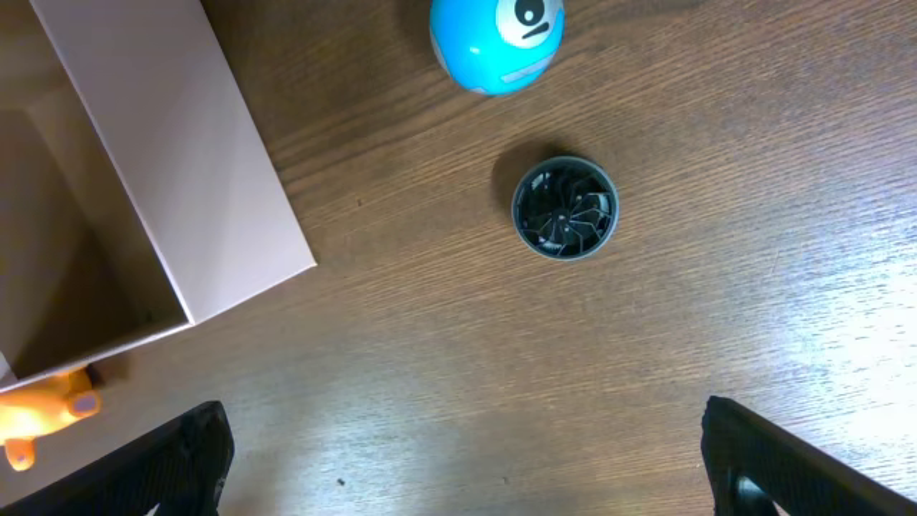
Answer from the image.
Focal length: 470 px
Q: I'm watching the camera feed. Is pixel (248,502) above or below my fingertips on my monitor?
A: below
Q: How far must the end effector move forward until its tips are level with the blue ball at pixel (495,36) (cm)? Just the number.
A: 13.9
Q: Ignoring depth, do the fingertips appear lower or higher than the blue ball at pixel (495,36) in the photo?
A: lower
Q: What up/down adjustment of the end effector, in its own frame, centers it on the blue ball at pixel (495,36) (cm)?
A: 7.4 up
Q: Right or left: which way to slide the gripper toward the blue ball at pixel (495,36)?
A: right
